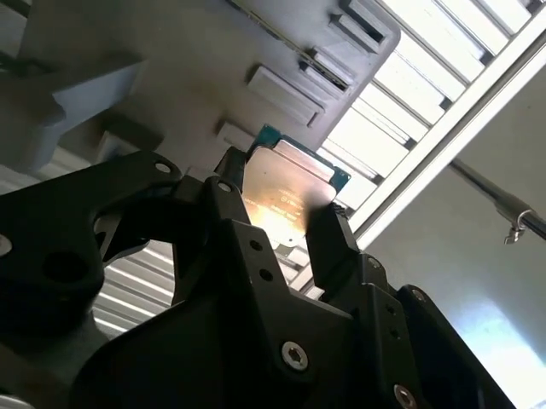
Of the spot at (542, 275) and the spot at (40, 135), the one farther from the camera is the spot at (542, 275).
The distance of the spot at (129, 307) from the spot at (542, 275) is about one hundred seventy-three centimetres.
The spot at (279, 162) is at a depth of thirteen centimetres.
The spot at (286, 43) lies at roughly twenty-three centimetres from the camera.
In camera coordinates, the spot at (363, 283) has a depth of ten centimetres.
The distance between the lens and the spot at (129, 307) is thirty-six centimetres.
